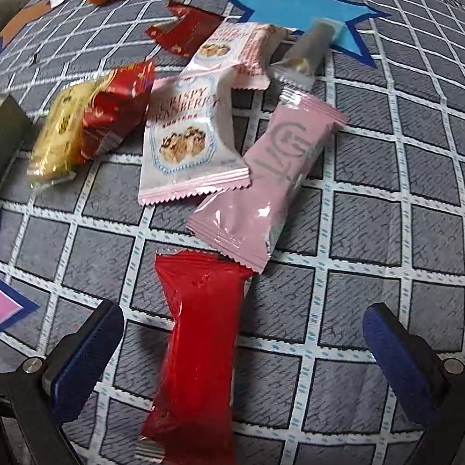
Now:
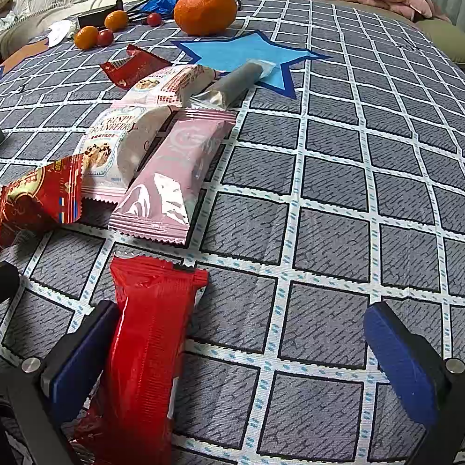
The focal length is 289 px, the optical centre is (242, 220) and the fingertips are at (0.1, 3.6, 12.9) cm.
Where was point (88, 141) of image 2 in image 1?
[162, 130]
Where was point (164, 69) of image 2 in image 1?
[223, 28]
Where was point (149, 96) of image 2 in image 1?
[224, 66]
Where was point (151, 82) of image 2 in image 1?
[217, 47]
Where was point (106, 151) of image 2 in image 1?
[196, 135]
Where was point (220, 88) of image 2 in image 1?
[304, 55]
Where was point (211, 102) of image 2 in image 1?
[297, 71]
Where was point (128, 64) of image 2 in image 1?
[179, 26]
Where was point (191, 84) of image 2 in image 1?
[266, 49]
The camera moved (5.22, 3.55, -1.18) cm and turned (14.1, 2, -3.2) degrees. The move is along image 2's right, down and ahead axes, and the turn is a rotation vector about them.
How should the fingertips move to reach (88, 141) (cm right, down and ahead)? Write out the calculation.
Same point in image 1: (162, 130)
Lens distortion: too large to triangulate
Depth ≈ 15.0 cm
Right of the camera ≈ -9.1 cm
Down from the camera ≈ -4.7 cm
Offset = (right, down, depth) - fingertips = (-9.1, -4.7, 15.0) - (0.1, 3.6, 12.9) = (-9.2, -8.3, 2.1) cm
Is that point where the fingertips would close? no
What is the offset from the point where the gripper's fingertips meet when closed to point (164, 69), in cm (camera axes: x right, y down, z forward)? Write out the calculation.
Same point in image 1: (223, 28)
Lens distortion: too large to triangulate
Depth ≈ 20.3 cm
Right of the camera ≈ -6.3 cm
Down from the camera ≈ -12.1 cm
Offset = (right, down, depth) - fingertips = (-6.3, -12.1, 20.3) - (0.1, 3.6, 12.9) = (-6.4, -15.7, 7.4) cm
Is that point where the fingertips would close? no
